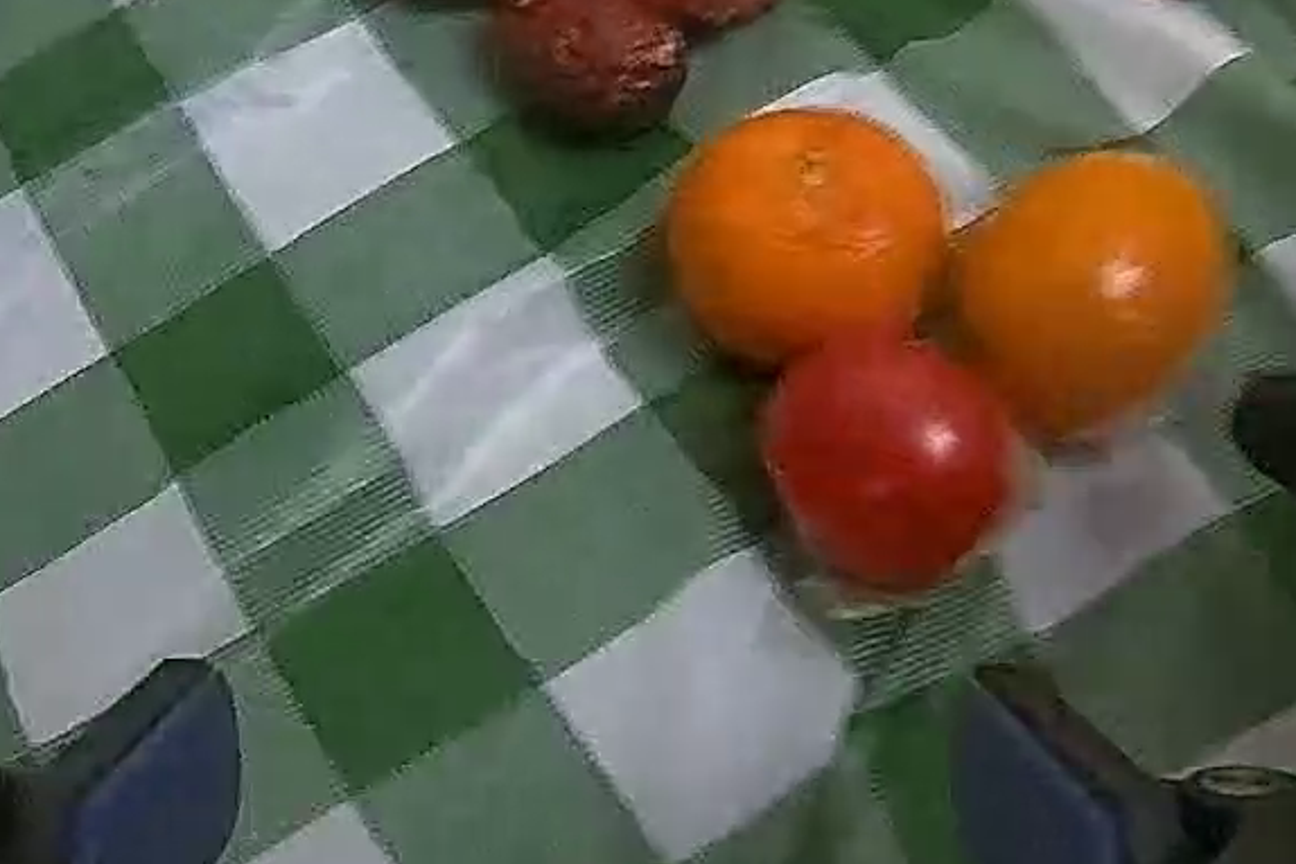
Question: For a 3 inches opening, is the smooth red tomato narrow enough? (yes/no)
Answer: Yes

